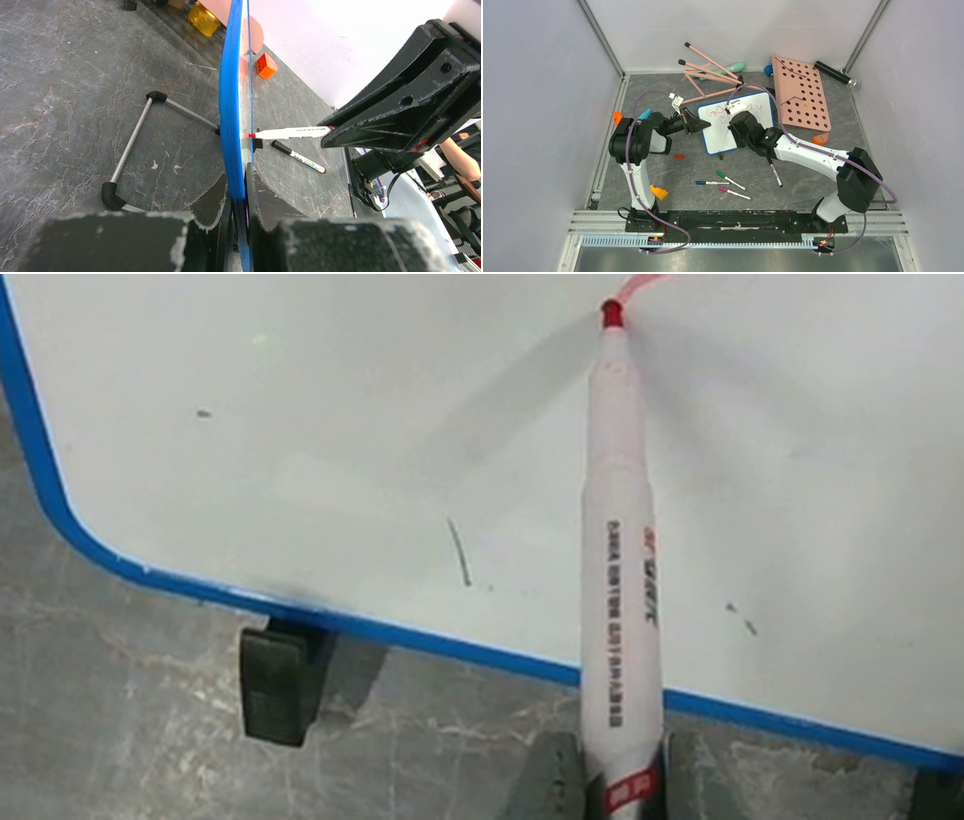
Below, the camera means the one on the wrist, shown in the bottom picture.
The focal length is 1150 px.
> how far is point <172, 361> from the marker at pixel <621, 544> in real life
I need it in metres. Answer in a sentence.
The estimated distance from point <172, 361> to the marker at pixel <621, 544> is 0.098 metres.
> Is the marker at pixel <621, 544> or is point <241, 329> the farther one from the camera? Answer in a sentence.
Ranking the marker at pixel <621, 544> and point <241, 329> by depth, the farther comes out as point <241, 329>.
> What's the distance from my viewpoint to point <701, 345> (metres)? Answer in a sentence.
Point <701, 345> lies at roughly 0.179 metres from the camera.
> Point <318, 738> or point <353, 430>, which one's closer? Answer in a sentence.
Of point <353, 430> and point <318, 738>, the lower depth value goes to point <353, 430>.
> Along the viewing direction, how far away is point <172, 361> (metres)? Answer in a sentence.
In camera coordinates, point <172, 361> has a depth of 0.212 metres.
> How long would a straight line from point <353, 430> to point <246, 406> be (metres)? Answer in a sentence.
The real-world distance between point <353, 430> and point <246, 406> is approximately 0.020 metres.
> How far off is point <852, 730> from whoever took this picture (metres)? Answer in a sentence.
Point <852, 730> is at a depth of 0.233 metres.
